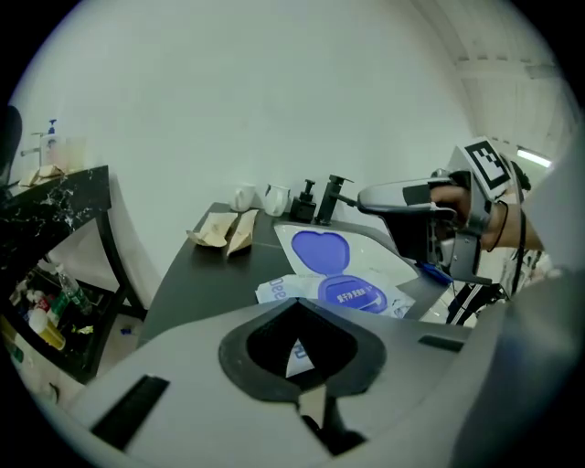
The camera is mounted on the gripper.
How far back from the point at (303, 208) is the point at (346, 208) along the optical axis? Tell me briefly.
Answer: The point at (346, 208) sits 13.7 centimetres further back.
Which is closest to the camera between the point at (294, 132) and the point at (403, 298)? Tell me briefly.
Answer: The point at (403, 298) is closer to the camera.
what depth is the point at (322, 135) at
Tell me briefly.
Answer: Estimated at 41.1 centimetres.
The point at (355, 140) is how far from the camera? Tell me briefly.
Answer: Maybe 44.2 centimetres.
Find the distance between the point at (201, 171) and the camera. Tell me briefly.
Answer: Close to 35.5 centimetres.
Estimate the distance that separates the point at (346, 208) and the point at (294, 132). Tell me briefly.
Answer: Roughly 38.4 centimetres in a straight line.
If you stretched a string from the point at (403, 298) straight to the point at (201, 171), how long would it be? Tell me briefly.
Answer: Somewhere around 57.0 centimetres.
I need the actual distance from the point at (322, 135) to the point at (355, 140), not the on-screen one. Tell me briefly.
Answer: Estimated: 14.1 centimetres.
